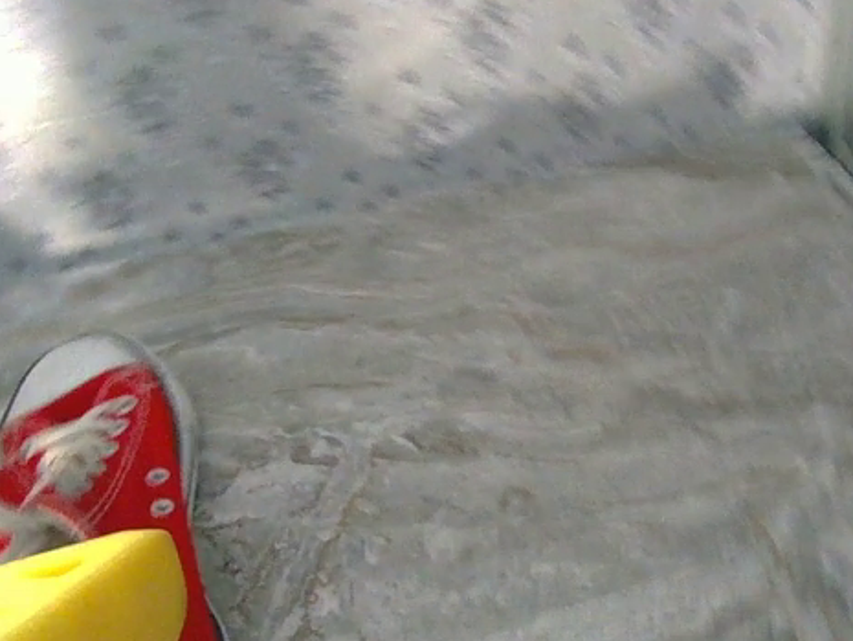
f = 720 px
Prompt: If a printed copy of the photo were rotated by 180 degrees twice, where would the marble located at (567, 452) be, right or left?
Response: right

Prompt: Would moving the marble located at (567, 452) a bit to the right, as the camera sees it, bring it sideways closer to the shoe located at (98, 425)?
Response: no

